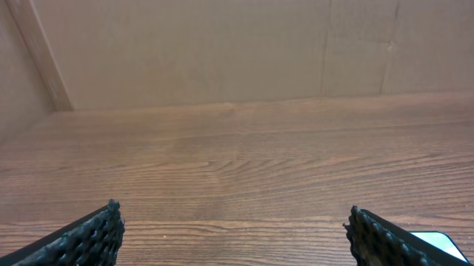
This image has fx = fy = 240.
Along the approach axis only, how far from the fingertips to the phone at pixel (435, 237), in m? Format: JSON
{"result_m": 0.068}
